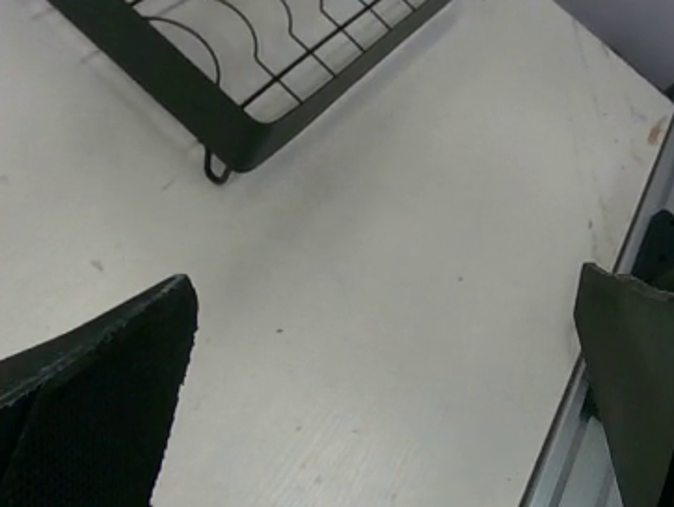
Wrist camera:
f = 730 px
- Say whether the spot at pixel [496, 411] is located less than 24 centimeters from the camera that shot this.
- No
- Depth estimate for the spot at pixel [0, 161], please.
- 40 centimeters
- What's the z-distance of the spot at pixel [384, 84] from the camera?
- 52 centimeters
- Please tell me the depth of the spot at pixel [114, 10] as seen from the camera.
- 39 centimeters
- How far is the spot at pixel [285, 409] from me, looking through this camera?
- 40 centimeters
